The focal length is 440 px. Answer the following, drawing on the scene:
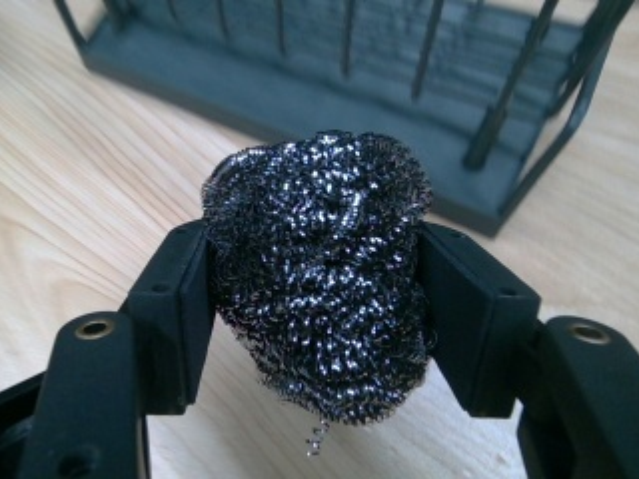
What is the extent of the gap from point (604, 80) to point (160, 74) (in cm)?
22.4

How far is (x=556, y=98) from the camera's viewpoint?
0.602 ft

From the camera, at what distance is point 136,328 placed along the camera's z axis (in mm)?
71

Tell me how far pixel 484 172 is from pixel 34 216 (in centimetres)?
19.0

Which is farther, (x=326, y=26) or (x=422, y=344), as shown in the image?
(x=326, y=26)

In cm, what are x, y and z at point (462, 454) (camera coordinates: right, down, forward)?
(4.4, 6.7, 13.9)

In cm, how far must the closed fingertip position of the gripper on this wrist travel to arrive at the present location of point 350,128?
9.3

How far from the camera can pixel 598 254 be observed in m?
0.178

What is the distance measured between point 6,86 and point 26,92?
15mm

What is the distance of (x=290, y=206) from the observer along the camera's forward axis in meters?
0.090

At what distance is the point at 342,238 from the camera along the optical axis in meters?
0.088

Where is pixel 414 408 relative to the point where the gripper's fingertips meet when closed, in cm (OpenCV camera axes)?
(3.3, 4.9, 3.3)

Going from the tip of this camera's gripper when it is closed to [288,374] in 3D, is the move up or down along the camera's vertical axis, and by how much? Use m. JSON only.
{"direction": "down", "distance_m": 0.021}

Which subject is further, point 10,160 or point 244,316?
point 10,160

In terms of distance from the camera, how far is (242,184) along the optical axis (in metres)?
0.097

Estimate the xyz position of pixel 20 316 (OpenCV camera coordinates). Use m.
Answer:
(-0.115, 0.030, 0.156)

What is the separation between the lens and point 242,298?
89 mm

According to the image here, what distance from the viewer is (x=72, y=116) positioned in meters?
0.214

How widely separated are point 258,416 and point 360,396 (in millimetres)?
69

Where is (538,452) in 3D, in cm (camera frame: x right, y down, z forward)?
(3.3, 3.3, 7.0)

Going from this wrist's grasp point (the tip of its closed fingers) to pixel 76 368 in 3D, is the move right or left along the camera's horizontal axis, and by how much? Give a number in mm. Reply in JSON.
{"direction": "left", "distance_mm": 32}

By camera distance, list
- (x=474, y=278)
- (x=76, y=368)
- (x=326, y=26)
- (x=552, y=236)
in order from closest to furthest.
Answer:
(x=76, y=368), (x=474, y=278), (x=552, y=236), (x=326, y=26)

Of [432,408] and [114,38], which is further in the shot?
[114,38]

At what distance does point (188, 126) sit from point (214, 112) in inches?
0.64

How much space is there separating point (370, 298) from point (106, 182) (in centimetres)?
15.5

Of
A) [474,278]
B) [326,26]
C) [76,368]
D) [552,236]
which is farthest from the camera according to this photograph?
[326,26]

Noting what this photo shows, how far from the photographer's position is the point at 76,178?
192 millimetres
